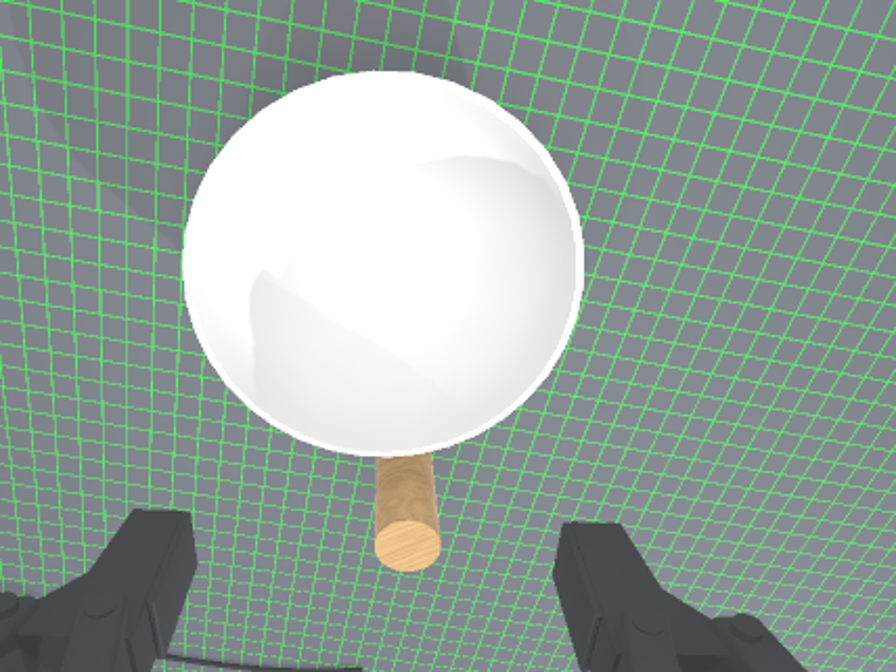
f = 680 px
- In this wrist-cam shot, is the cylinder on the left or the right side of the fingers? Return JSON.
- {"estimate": "right"}
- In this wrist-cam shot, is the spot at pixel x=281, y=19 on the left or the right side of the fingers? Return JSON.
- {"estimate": "left"}
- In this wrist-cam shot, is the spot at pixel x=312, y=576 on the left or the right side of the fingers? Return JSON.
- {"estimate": "left"}
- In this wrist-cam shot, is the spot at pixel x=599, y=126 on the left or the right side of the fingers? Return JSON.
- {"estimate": "right"}
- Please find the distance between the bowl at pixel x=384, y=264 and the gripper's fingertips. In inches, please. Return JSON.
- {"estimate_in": 8.8}
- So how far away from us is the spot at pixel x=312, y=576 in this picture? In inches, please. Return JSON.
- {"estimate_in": 17.5}
